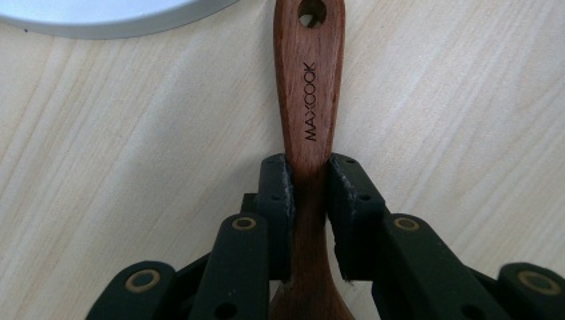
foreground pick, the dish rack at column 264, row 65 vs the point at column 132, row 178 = dish rack not visible
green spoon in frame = false
